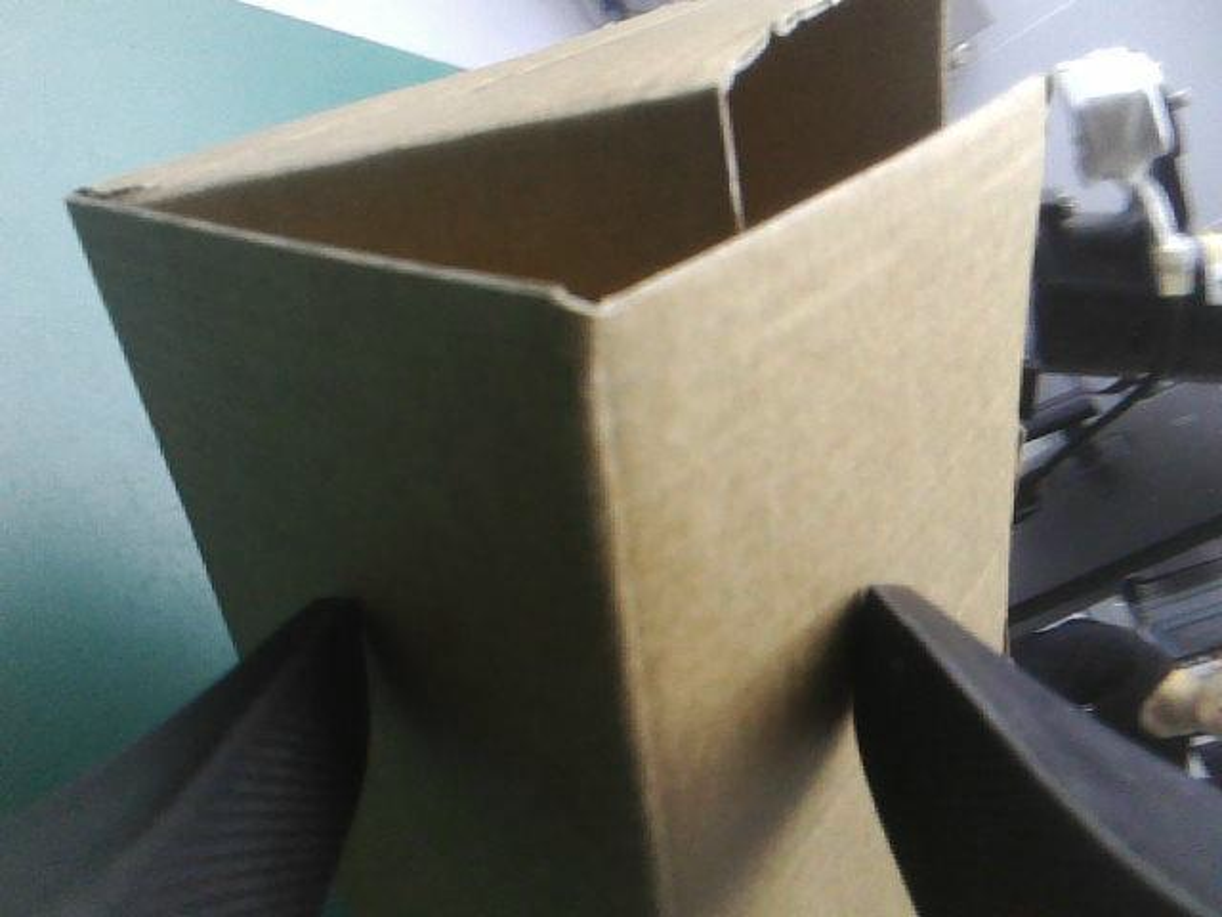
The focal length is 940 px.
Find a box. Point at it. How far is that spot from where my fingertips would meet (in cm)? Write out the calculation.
Where the fingertips would meet: at (614, 658), depth ≈ 12.0 cm
Box: at (764, 480), depth ≈ 9.3 cm
Forward = object depth − fingertip depth = 9.3 − 12.0 = -2.7 cm
Right of the fingertips ≈ 1.4 cm
Down from the fingertips ≈ -2.5 cm
Total distance = √(forward² + right² + down²) = √((-2.7)² + 1.4² + (-2.5)²) = 3.9 cm
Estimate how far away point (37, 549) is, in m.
0.32
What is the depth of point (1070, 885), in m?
0.07
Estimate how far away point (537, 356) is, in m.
0.07
